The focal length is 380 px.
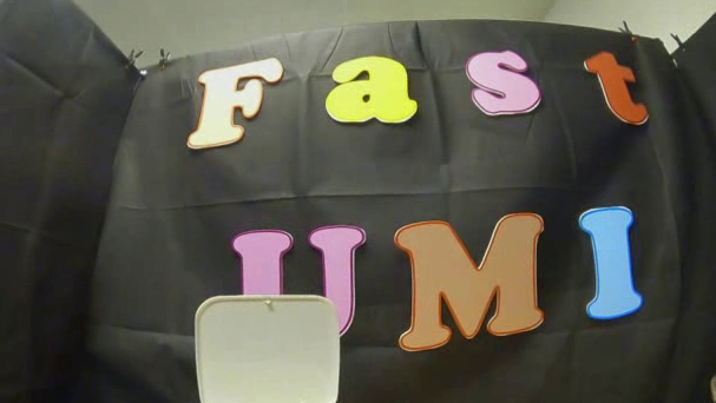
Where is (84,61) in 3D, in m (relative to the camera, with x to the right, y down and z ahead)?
(-0.671, -0.436, 0.701)

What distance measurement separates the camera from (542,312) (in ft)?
2.303

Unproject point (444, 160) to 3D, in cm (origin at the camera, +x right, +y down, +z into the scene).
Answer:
(19.5, -10.5, 82.2)

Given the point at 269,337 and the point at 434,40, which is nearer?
the point at 269,337

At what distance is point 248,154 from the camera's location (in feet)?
2.901

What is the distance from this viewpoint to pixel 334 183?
2.731ft

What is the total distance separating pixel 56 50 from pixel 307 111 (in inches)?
26.02

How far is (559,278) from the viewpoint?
27.97 inches

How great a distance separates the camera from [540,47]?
0.861 meters

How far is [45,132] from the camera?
1.904 ft

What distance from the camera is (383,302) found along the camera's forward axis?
74.4cm

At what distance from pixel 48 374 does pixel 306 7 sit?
218.9 cm

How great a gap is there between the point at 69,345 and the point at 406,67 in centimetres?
113.5

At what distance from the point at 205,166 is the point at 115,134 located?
311mm

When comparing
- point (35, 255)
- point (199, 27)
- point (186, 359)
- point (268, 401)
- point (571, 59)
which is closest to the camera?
point (268, 401)

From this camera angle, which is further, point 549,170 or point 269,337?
point 549,170

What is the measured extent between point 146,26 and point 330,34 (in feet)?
5.278

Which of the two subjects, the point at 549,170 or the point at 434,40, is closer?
the point at 549,170

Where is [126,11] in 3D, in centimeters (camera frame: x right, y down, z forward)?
(-131.6, -138.0, 166.4)

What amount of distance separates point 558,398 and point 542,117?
731 mm

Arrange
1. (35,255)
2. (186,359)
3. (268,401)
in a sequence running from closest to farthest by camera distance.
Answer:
1. (268,401)
2. (35,255)
3. (186,359)

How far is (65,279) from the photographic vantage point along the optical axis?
2.042ft

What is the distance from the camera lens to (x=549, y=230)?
73.9 centimetres
